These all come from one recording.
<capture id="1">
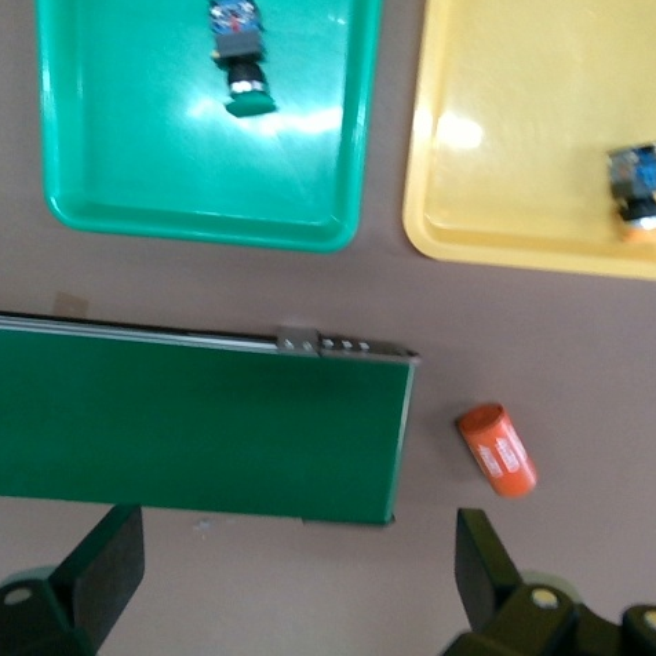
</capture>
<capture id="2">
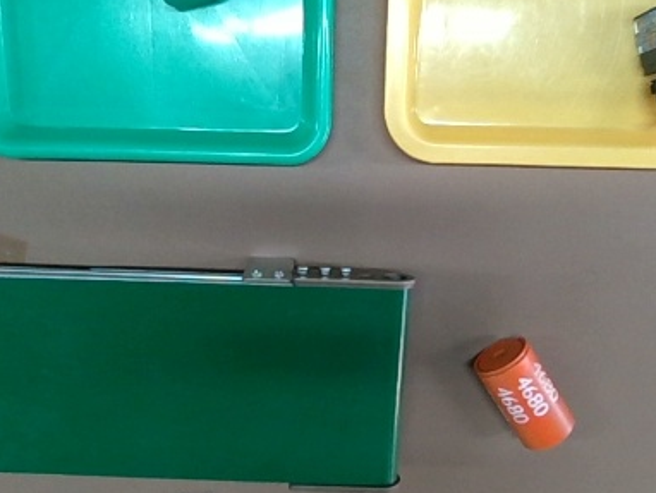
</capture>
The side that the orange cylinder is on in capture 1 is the right.
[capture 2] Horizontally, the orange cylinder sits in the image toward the right.
